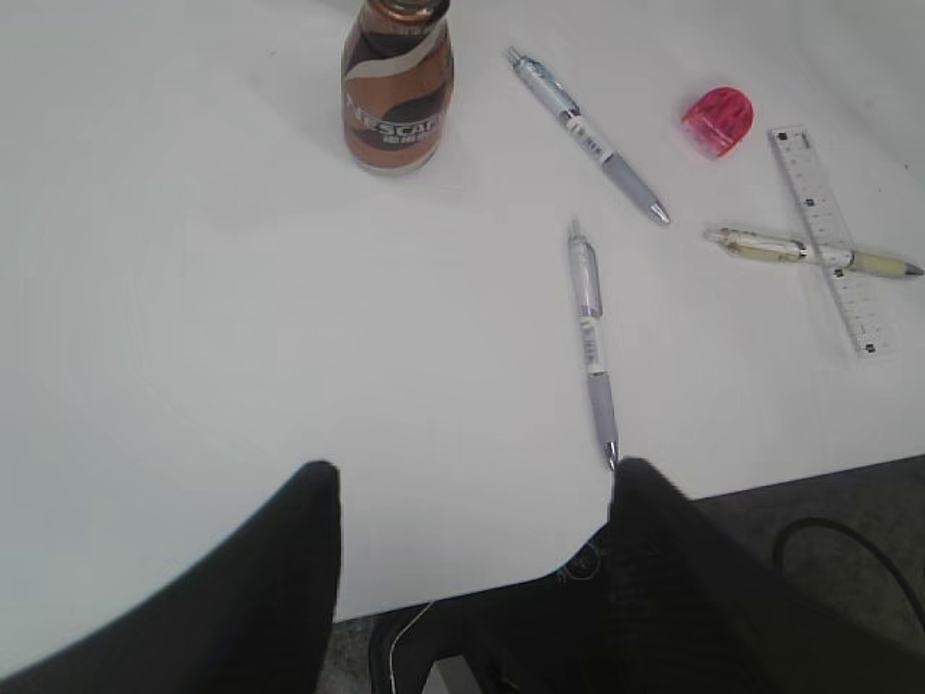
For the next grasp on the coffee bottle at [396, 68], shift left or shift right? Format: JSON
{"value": "left"}
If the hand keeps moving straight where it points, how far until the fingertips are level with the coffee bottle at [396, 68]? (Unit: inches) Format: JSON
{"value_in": 9.6}
